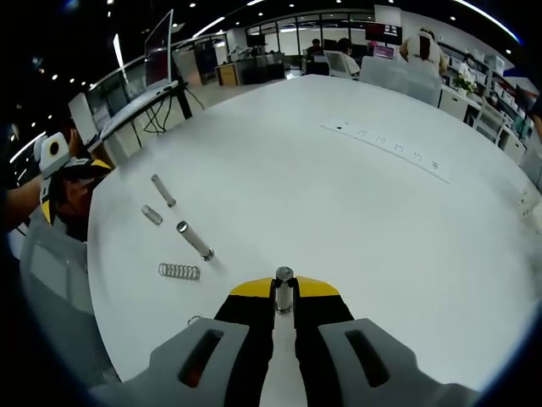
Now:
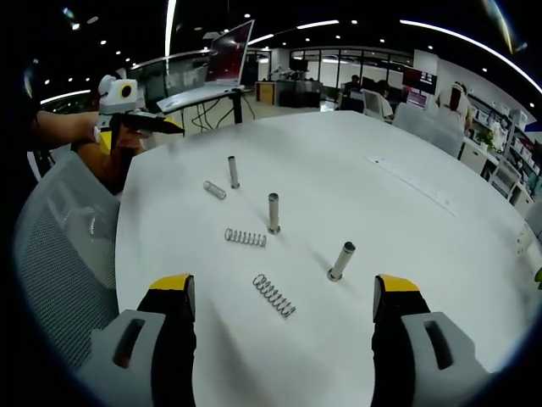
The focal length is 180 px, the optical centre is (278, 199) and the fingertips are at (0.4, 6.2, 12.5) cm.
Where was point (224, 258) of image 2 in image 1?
[165, 296]
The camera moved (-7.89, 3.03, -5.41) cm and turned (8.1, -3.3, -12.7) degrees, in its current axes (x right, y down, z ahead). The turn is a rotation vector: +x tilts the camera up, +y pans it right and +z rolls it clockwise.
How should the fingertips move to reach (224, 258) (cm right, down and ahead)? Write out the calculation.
Same point in image 1: (165, 296)
Lens distortion: too large to triangulate
Depth by eye ~ 20.1 cm
Right of the camera ~ -6.5 cm
Down from the camera ~ 7.0 cm
Offset = (right, down, depth) - fingertips = (-6.5, 7.0, 20.1) - (0.4, 6.2, 12.5) = (-6.9, 0.8, 7.6) cm
Between the fingers? no
